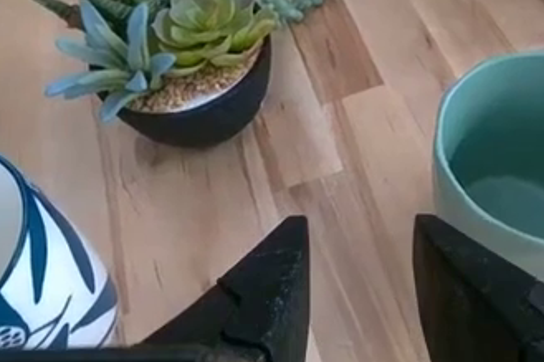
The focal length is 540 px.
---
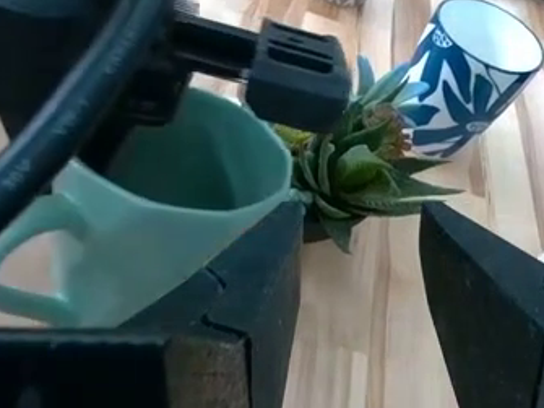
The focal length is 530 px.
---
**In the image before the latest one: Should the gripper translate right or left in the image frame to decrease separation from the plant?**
Left.

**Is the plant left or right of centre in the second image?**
Right.

